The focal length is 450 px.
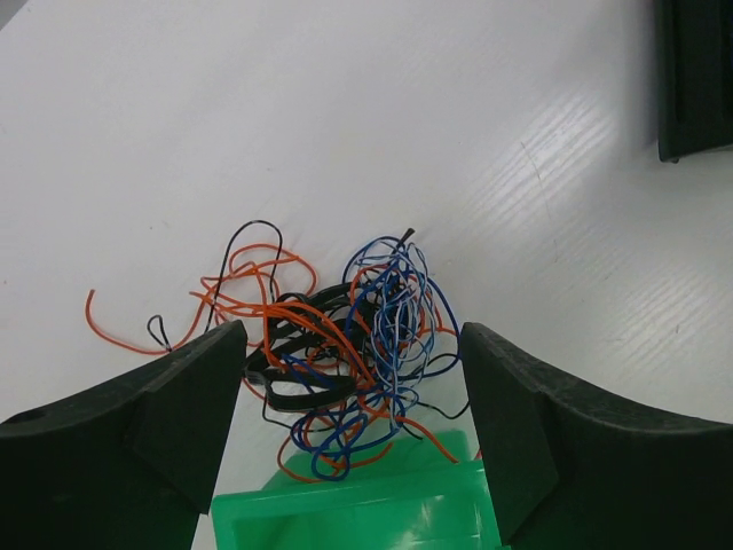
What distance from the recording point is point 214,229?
0.273 meters

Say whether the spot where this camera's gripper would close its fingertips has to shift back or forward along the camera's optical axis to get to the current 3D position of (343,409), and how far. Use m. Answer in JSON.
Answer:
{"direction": "forward", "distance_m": 0.091}

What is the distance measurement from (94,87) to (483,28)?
247mm

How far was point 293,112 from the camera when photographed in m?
0.267

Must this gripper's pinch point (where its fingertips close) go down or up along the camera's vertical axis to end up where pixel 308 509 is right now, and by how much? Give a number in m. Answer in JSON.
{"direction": "down", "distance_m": 0.077}

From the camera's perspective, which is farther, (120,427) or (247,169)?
(247,169)

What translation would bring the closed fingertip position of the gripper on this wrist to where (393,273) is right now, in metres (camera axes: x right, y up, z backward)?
(0.018, 0.021, -0.087)

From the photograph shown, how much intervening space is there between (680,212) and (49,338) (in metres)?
0.384

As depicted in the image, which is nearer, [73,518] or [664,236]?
[73,518]

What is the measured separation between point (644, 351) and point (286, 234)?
20.7 cm

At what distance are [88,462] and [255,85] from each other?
0.253 meters

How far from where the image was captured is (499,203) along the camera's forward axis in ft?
0.813

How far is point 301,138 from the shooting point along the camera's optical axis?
266mm

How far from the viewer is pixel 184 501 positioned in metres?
0.101

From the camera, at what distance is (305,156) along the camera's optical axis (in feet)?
0.871

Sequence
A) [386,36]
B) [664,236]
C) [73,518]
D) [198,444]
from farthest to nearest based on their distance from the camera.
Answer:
[386,36] > [664,236] > [198,444] > [73,518]

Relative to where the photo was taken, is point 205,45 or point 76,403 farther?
point 205,45

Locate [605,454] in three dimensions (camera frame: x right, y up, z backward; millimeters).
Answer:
(31, -23, -59)

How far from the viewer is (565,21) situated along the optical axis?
24.5cm

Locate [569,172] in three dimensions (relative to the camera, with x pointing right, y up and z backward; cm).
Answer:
(10.9, 5.9, -24.2)

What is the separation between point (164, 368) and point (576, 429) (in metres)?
0.086

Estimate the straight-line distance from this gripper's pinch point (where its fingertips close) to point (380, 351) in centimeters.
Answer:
8.5

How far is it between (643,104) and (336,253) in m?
0.185

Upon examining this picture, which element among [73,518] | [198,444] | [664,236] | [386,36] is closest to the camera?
[73,518]

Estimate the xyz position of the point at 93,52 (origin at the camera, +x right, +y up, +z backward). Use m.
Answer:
(-0.181, 0.150, -0.290)

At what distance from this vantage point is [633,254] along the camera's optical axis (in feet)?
0.775

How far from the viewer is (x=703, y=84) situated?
0.645 feet
